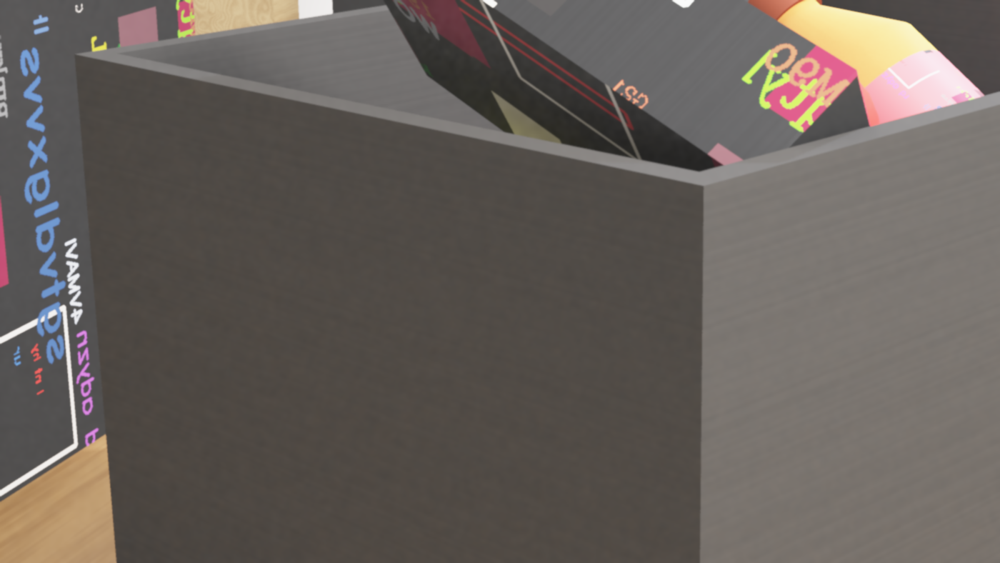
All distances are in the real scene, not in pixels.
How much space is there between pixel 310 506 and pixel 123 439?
0.326 feet

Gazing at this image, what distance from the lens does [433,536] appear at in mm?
541

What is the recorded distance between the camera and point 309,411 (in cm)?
57.1

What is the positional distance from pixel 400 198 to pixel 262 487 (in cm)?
12.3

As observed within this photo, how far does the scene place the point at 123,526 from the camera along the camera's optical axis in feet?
2.18

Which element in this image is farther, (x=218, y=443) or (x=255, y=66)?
(x=255, y=66)

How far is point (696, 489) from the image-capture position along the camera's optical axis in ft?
1.52

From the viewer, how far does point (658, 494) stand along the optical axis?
0.47m

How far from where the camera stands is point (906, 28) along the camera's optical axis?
700mm

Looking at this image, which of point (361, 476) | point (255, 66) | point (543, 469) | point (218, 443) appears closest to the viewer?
point (543, 469)

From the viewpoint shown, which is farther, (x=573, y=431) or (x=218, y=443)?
(x=218, y=443)

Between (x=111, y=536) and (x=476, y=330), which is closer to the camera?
(x=476, y=330)

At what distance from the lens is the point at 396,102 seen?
0.71 meters

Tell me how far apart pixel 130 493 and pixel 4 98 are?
2.340 ft

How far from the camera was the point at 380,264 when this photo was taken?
1.748 feet

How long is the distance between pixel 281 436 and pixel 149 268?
0.246 feet

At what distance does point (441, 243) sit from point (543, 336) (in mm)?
41

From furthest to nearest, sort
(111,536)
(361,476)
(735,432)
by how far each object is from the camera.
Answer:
1. (111,536)
2. (361,476)
3. (735,432)

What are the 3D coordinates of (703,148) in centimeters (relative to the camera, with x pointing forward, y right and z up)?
(48.3, 5.0, 3.3)

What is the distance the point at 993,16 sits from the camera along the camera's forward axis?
31.72 inches

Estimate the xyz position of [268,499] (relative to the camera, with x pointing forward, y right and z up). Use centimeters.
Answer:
(59.7, -7.0, -6.6)

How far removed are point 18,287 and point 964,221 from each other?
940 mm

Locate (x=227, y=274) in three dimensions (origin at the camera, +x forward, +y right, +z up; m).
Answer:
(0.587, -0.081, 0.002)
